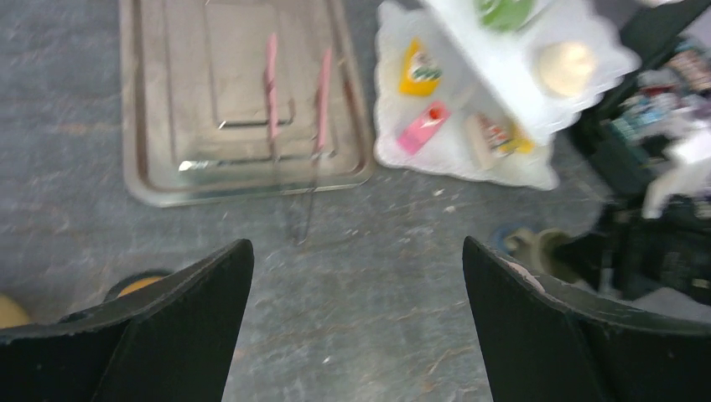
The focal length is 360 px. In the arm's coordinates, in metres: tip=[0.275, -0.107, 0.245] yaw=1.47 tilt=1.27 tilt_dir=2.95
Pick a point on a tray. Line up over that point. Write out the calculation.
Tray: pixel (194, 41)
Going straight down, the gripper lands at: (295, 304)
Gap right in the picture ≈ -0.136 m
Gap up in the picture ≈ 0.291 m
Picture right, in the arm's axes = (cos(yaw), sin(yaw)) = (cos(1.47), sin(1.47)) = (0.101, 0.995)
Picture up, in the arm's axes = (-sin(yaw), cos(yaw)) = (-0.995, 0.101)
Move = gap right × picture right + gap up × picture up = -0.136 × (0.101, 0.995) + 0.291 × (-0.995, 0.101) = (-0.303, -0.106) m
New position = tip + move = (0.275, -0.107) + (-0.303, -0.106) = (-0.028, -0.213) m
Distance to move = √((-0.303)² + (-0.106)²) = 0.321 m
Lined up to begin with (within 0.02 m)? 0.321 ≥ 0.02, so no
